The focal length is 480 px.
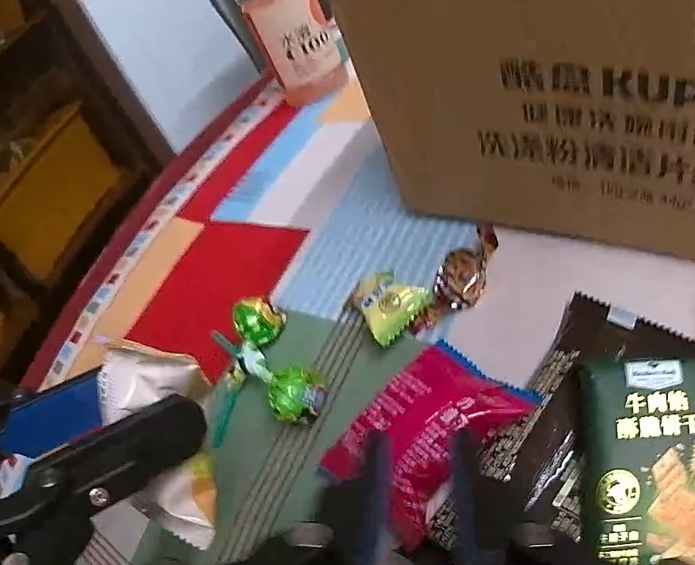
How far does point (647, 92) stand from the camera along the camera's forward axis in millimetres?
130

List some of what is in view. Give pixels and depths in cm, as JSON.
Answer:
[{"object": "pink packet", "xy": [428, 417], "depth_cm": 14.9}]

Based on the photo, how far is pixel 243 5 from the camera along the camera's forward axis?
1.134 ft

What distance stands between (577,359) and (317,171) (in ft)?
0.735

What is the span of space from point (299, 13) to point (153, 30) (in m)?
0.708

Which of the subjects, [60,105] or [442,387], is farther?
[60,105]

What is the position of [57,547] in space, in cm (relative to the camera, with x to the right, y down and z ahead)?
(-6.4, 5.3, 7.6)

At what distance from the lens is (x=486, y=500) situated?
0.087m

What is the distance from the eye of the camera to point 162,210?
37.7cm

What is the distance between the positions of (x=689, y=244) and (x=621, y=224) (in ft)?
0.107

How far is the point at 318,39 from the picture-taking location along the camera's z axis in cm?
36.8

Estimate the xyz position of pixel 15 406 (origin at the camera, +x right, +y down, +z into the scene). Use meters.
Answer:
(-0.109, 0.037, 0.124)

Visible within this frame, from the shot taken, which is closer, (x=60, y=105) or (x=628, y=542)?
(x=628, y=542)

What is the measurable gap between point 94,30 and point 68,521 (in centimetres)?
98.3

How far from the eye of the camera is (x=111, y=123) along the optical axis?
3.241 ft

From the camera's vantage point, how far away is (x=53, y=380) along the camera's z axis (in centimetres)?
30.3

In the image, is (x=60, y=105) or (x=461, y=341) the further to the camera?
(x=60, y=105)

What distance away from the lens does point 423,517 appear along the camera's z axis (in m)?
0.142
